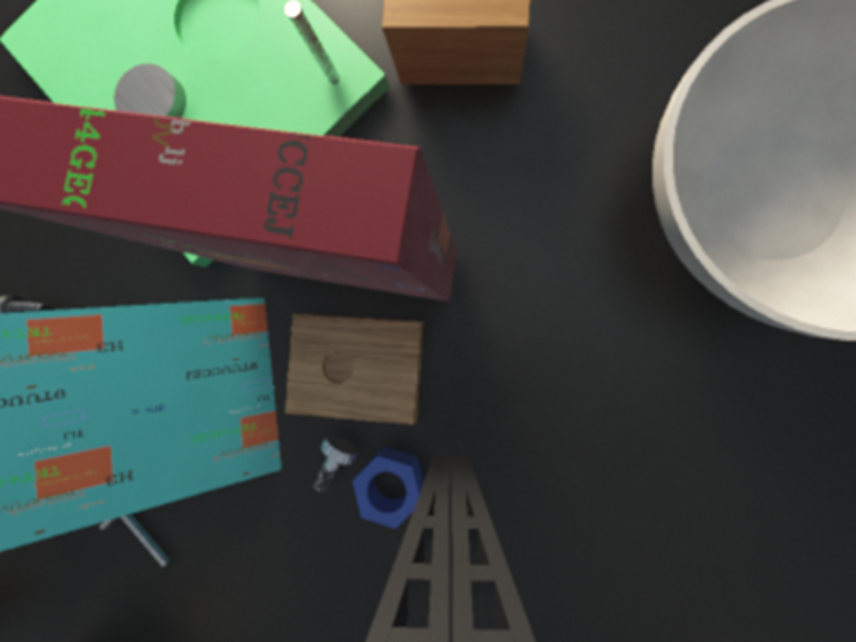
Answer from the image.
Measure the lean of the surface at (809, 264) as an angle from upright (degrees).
60

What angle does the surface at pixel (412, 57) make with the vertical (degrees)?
0

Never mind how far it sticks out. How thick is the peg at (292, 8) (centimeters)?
0.7

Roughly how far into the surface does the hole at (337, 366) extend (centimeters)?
0.4

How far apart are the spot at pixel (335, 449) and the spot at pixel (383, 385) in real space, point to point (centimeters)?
4.0

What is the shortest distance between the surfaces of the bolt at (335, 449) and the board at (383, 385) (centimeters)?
1.1

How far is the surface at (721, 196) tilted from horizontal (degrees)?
0

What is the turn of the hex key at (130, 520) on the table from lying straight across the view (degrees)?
44

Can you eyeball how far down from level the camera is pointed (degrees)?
83

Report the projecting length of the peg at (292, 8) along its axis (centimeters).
5.4

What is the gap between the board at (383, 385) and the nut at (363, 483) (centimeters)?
1.6

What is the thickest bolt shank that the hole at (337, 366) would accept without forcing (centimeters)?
1.8

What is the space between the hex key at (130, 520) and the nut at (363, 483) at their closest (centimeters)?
12.1

